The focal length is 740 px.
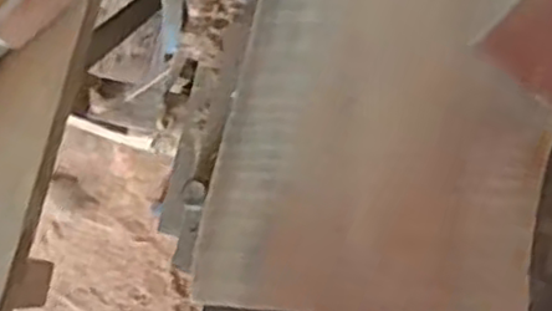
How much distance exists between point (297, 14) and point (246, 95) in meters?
0.07

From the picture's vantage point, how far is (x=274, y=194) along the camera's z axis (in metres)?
0.55

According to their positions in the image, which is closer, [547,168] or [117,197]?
[547,168]

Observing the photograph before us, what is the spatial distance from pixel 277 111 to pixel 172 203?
165 millimetres

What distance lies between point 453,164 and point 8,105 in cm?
33.4

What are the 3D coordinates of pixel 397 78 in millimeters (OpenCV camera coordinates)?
(91, -57, 550)

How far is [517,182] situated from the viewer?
1.705ft

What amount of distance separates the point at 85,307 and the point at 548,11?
3.780 ft

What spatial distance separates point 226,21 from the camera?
718 millimetres

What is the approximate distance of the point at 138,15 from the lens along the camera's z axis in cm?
81.6

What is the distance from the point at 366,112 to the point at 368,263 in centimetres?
11.0

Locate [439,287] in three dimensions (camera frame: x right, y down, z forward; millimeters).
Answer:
(115, 93, 519)

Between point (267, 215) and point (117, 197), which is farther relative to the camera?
point (117, 197)

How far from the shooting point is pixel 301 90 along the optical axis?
567 mm

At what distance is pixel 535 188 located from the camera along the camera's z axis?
1.691ft

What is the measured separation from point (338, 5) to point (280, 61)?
0.06m

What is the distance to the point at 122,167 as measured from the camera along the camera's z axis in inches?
51.58

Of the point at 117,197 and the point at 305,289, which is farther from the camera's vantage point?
the point at 117,197

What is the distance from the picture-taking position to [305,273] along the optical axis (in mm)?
539

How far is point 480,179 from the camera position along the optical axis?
0.53 meters

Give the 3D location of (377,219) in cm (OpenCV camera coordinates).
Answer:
(7.4, 4.6, 53.8)
